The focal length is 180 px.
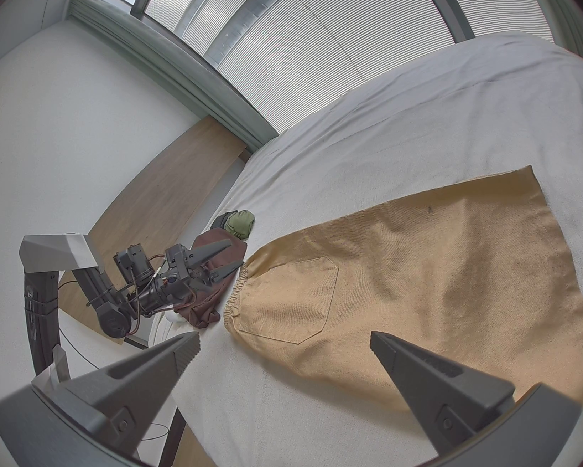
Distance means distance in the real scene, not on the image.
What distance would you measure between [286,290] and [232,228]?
36.8 centimetres

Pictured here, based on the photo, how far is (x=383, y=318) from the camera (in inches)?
5.82

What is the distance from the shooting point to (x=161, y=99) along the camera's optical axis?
97.8 centimetres

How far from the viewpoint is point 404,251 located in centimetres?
18.0

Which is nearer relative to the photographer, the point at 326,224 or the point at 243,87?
the point at 326,224

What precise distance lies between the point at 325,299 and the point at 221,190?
111.6 centimetres

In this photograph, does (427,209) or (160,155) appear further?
(160,155)

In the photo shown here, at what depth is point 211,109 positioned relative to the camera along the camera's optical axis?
1119mm

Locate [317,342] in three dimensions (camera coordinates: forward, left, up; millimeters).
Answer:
(163, -26, -105)

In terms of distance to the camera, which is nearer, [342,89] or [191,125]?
[342,89]

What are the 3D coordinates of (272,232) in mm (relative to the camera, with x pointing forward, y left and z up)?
(444, 45, 2)

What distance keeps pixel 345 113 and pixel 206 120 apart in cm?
104.5

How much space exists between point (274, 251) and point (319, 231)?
9.5 cm

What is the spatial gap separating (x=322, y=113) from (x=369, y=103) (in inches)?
14.46

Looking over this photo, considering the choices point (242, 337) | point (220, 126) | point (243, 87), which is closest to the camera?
point (242, 337)

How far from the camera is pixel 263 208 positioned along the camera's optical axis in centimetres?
57.3

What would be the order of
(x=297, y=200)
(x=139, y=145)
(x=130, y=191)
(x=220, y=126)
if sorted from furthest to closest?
(x=220, y=126), (x=139, y=145), (x=130, y=191), (x=297, y=200)

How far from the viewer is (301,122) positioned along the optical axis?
3.387ft

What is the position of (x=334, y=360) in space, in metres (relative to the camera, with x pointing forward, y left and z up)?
(0.137, -0.038, -0.108)

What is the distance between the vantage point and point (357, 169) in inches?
14.24

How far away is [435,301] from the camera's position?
12.5 centimetres

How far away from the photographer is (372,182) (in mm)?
310

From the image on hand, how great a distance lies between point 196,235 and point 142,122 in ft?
2.804
